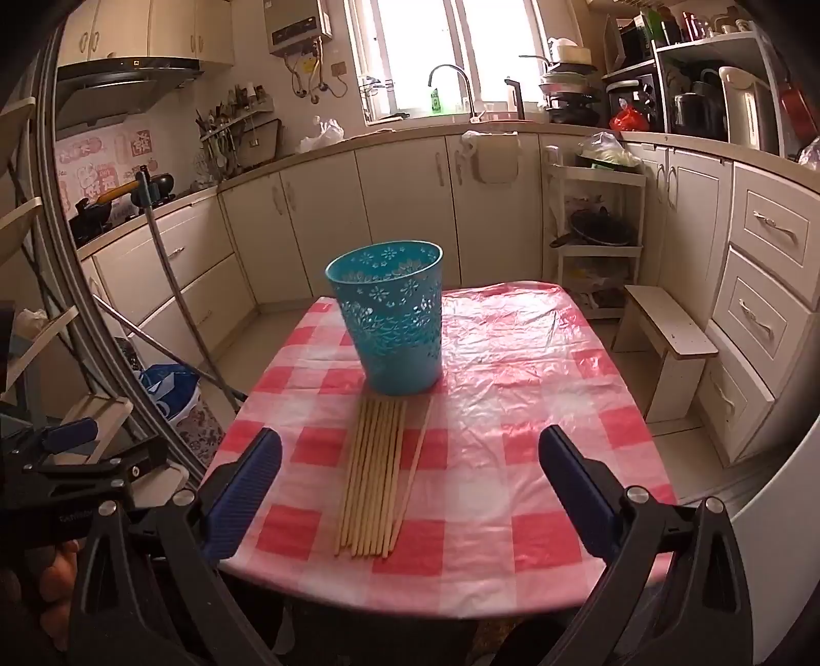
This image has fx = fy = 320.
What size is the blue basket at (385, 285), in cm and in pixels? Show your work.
Real size ≈ 19.4 cm
Opposite edges: (383, 243), (383, 393)
Apparent size = 393 − 243 = 150 px
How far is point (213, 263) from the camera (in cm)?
129.2
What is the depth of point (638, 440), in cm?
25.5
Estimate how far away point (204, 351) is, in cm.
64.2
